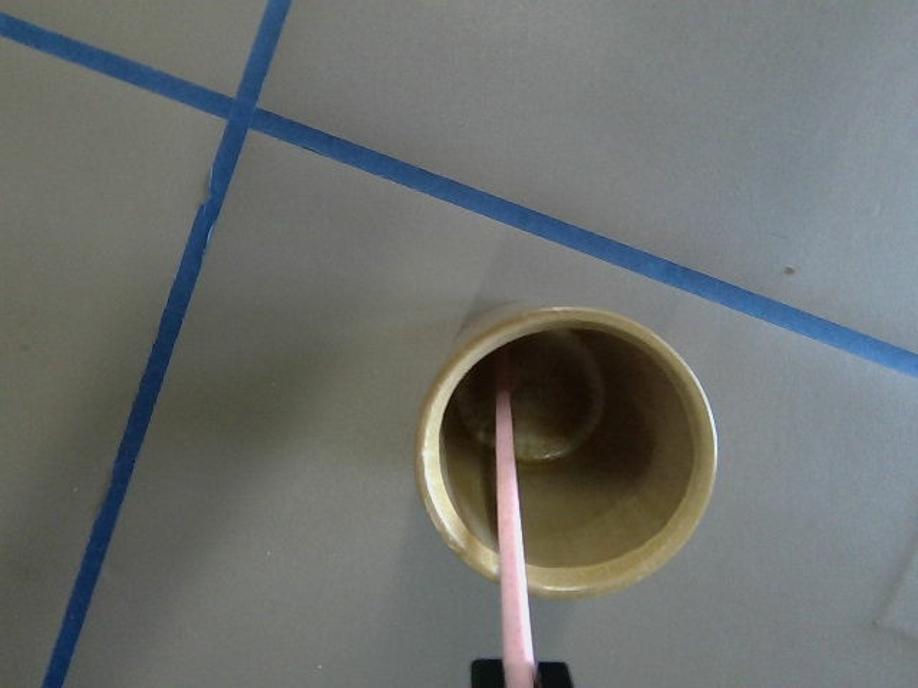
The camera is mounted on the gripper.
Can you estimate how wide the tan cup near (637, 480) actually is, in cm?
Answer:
The breadth of the tan cup near (637, 480) is about 9.0 cm.
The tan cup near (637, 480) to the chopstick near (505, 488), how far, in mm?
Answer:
The 3D distance between the tan cup near (637, 480) and the chopstick near (505, 488) comes to 54 mm.
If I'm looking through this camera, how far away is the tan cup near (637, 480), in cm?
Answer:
The depth of the tan cup near (637, 480) is 23.2 cm.
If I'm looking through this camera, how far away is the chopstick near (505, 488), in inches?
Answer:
Measured from the camera, the chopstick near (505, 488) is 8.1 in away.
